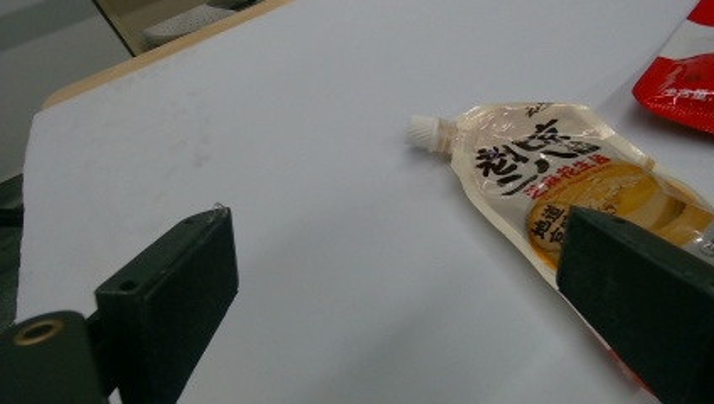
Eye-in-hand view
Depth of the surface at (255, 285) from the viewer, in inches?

Roughly 7.2 inches.

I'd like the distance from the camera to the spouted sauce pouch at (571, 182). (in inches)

It's about 6.6 inches away.

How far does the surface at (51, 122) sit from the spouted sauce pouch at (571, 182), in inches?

Roughly 16.0 inches.

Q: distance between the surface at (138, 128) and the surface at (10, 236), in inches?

Estimated: 49.2 inches.

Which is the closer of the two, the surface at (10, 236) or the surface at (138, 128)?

It looks like the surface at (138, 128) is nearer.

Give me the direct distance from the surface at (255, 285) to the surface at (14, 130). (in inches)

I get 56.6 inches.

